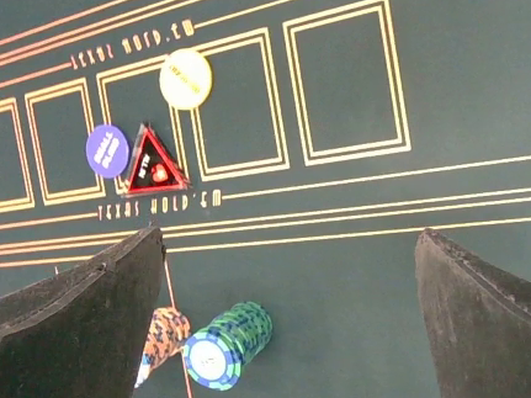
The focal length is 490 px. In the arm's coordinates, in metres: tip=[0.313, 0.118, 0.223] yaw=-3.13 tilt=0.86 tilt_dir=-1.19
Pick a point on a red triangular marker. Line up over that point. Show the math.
Red triangular marker: pixel (155, 171)
Going straight down, the gripper lands at: (402, 182)
Offset right in the picture ≈ -0.203 m
Offset up in the picture ≈ 0.002 m
Picture right, in the arm's axes = (cos(yaw), sin(yaw)) = (cos(-3.13), sin(-3.13)) = (-1.000, -0.012)
Picture up, in the arm's axes = (-sin(yaw), cos(yaw)) = (0.012, -1.000)
Move = offset right × picture right + offset up × picture up = -0.203 × (-1.000, -0.012) + 0.002 × (0.012, -1.000) = (0.203, 0.000) m
Goal = tip + move = (0.313, 0.118) + (0.203, 0.000) = (0.516, 0.118) m
Length of the move = √(0.203² + 0.000²) = 0.203 m
Lined up already (within 0.02 m)? 0.203 ≥ 0.02, so no
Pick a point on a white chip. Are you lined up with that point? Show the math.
White chip: pixel (185, 75)
Going straight down, the gripper lands at: (402, 182)
Offset right in the picture ≈ -0.175 m
Offset up in the picture ≈ 0.081 m
Picture right, in the arm's axes = (cos(yaw), sin(yaw)) = (cos(-3.13), sin(-3.13)) = (-1.000, -0.012)
Picture up, in the arm's axes = (-sin(yaw), cos(yaw)) = (0.012, -1.000)
Move = offset right × picture right + offset up × picture up = -0.175 × (-1.000, -0.012) + 0.081 × (0.012, -1.000) = (0.176, -0.079) m
Goal = tip + move = (0.313, 0.118) + (0.176, -0.079) = (0.489, 0.039) m
Length of the move = √(0.176² + (-0.079)²) = 0.193 m
Lined up (within 0.02 m)? 0.193 ≥ 0.02, so no
